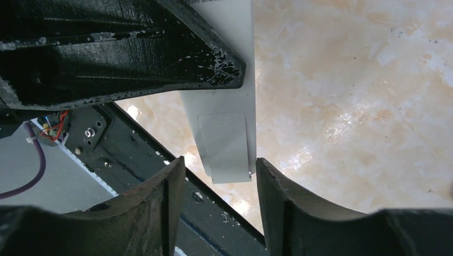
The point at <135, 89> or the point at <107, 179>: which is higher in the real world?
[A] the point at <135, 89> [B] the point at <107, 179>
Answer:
[A]
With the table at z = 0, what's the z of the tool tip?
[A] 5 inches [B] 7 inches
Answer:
[A]
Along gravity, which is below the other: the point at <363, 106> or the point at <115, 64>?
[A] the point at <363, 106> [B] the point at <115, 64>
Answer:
[A]
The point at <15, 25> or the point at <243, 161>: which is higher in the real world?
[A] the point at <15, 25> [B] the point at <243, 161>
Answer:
[A]
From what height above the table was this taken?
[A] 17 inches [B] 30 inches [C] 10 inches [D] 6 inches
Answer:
[C]
